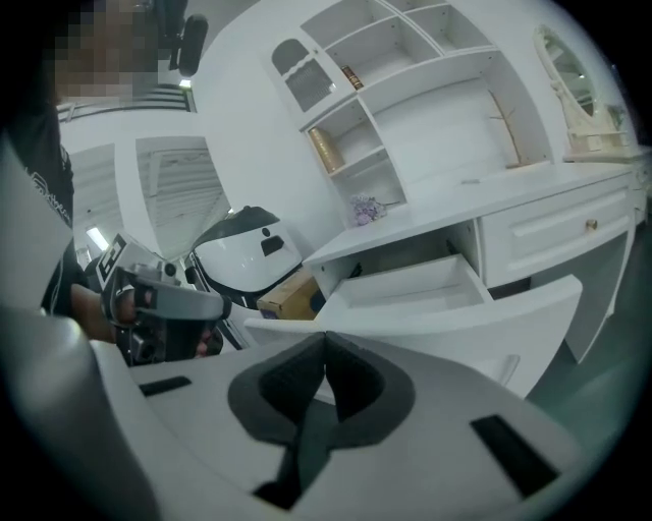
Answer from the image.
- the drawer near <406, 285> z distance from camera: 0.379 m.
- 3D dist the drawer near <406, 285> to the spot at <345, 258>: 0.246 m.
- distance from camera to the spot at <311, 208>: 1.009 m.
- the spot at <338, 197> or the spot at <285, 266> farther away: The spot at <285, 266>.
- the spot at <335, 140> z distance from camera: 0.737 m.
